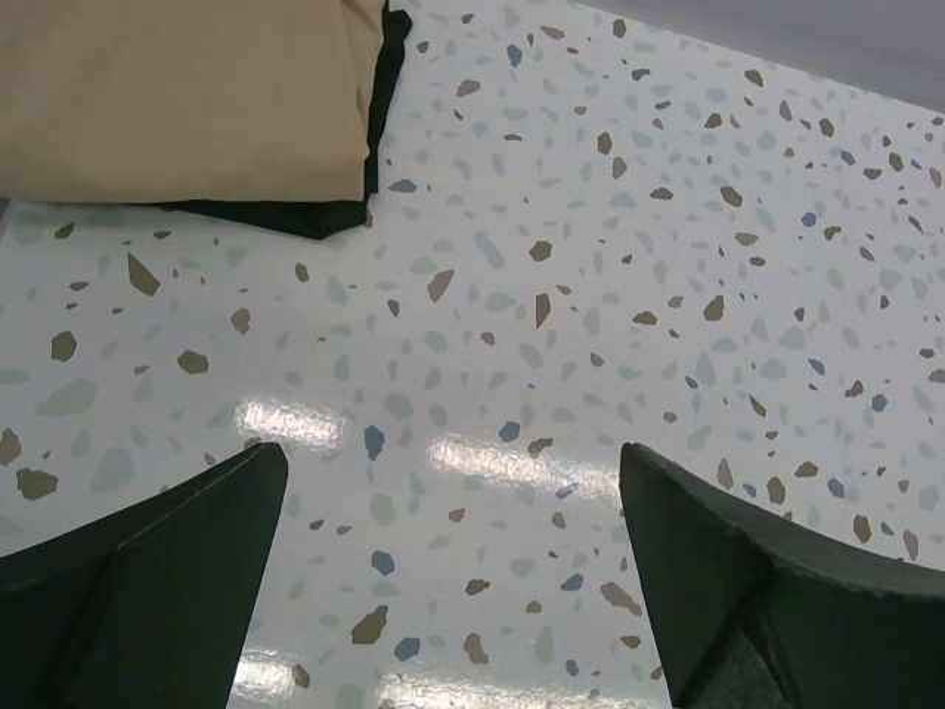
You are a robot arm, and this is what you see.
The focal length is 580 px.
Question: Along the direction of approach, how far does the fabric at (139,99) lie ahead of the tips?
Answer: 25.3 cm

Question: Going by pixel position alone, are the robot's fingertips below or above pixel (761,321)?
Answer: below

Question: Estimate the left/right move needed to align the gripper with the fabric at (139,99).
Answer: left by 18.9 cm

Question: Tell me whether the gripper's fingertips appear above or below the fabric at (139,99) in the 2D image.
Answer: below

